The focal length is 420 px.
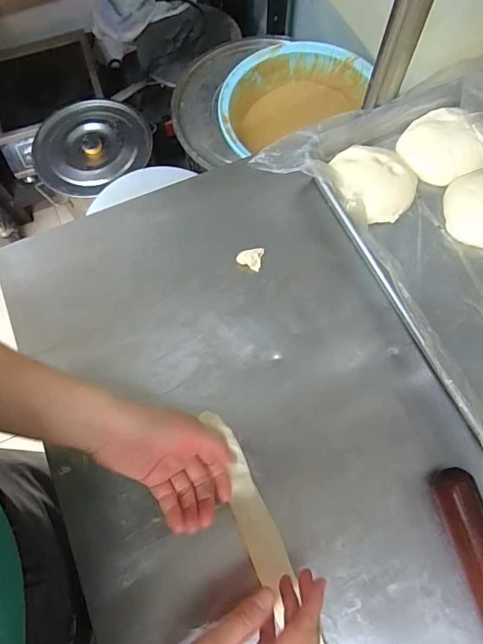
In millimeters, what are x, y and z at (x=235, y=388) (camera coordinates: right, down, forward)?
(-6, 73, 460)

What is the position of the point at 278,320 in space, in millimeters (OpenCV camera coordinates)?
(42, -2, 481)

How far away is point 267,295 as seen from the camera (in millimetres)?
495

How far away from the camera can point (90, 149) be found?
113.3 centimetres

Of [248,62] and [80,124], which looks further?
[80,124]

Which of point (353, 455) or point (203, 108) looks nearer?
point (353, 455)

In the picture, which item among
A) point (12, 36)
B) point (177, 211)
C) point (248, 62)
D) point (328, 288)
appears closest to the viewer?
point (328, 288)

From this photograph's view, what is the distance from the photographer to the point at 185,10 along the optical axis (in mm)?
1335

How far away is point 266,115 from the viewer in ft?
3.489

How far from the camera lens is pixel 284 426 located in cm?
45.0

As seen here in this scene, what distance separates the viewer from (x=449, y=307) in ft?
1.590

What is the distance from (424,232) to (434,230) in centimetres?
1.3

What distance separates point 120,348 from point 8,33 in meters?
1.750

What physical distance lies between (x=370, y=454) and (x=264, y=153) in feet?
1.180

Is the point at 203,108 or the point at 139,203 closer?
the point at 139,203

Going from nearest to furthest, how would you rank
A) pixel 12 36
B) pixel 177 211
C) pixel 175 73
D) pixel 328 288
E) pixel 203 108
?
pixel 328 288 → pixel 177 211 → pixel 203 108 → pixel 175 73 → pixel 12 36

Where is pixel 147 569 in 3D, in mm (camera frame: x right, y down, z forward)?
(-89, 235, 402)

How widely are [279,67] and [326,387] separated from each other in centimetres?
83.2

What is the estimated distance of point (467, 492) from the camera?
1.289 feet

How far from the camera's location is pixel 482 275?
499 mm

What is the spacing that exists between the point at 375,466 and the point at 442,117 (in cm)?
44.0

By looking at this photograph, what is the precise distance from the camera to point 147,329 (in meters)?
0.486

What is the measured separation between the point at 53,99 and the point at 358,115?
132.4cm
